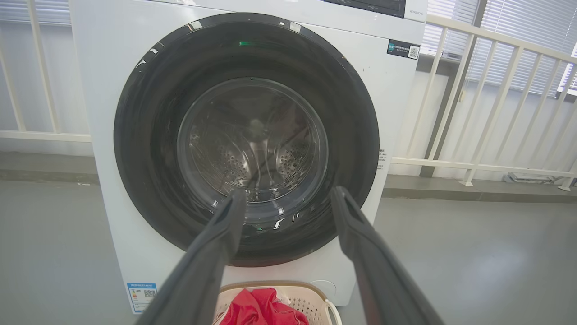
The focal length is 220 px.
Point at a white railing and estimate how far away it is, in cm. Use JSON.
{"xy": [447, 24], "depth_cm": 124.1}
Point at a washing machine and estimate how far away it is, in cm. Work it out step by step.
Pixel: (247, 90)
Edges: (94, 156), (391, 156)
Apparent size = 391 - 94 = 297 px
Actual size: about 59.4 cm
Depth = focal length * actual size / apparent size = 220 * 59.4 / 297 = 44.0 cm
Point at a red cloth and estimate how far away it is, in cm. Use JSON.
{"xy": [255, 308], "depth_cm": 47.5}
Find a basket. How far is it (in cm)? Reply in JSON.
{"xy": [309, 301], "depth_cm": 57.0}
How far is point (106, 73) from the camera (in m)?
0.352
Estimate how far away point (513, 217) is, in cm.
155.1
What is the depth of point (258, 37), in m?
0.354
